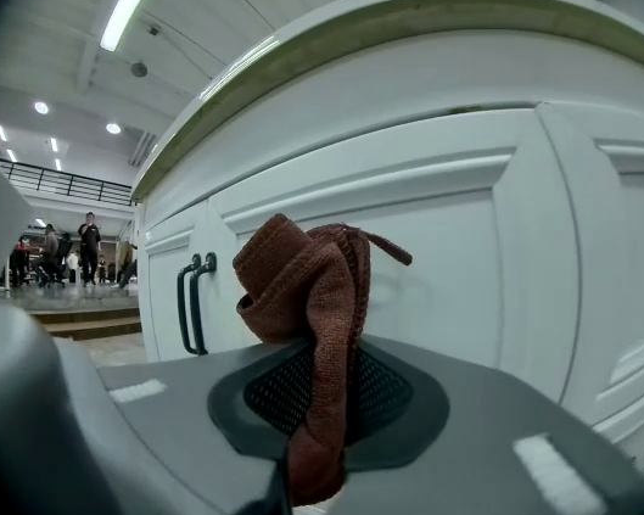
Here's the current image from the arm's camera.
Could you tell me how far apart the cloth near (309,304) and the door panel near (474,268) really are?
8.7 centimetres
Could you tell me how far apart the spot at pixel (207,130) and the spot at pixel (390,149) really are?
23.5 centimetres
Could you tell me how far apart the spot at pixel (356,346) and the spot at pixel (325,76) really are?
20.4 centimetres
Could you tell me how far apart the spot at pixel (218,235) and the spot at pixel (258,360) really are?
14.2 centimetres
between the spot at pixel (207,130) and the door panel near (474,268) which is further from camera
The spot at pixel (207,130)
